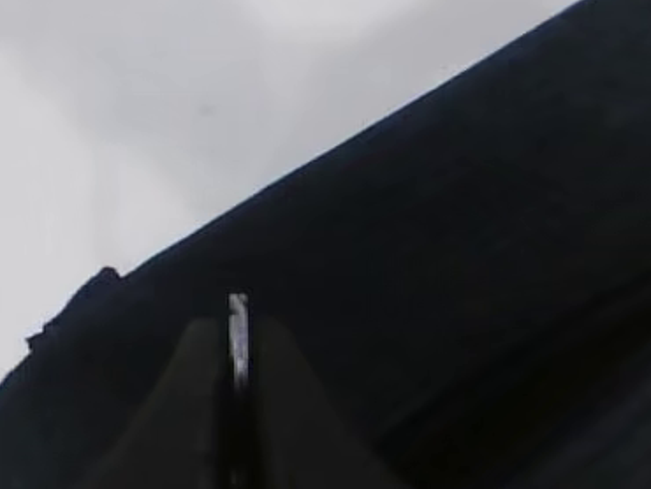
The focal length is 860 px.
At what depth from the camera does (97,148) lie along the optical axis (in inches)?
16.81

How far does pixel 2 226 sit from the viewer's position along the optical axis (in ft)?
1.37

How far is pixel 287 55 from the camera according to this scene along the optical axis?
43.0 cm

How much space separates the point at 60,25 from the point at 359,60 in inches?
7.28

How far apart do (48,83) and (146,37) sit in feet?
0.20

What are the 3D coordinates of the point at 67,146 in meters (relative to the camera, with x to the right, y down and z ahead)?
(-0.133, -0.050, 0.433)

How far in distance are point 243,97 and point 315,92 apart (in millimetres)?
37

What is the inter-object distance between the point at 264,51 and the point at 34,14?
0.16 meters

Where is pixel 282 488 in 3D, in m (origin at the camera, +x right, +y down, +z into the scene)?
(-0.004, 0.022, 0.080)

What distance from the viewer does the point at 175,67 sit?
44.4cm

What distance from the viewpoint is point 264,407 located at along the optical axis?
0.10m

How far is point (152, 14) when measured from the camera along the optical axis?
468 mm

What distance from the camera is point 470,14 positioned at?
1.364 feet

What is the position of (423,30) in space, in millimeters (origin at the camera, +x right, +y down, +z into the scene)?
(47, -103, 417)

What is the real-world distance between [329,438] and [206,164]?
326 millimetres

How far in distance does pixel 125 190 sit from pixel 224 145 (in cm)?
5.3

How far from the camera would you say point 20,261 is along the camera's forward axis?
40.3cm

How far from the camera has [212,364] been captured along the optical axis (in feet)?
0.34
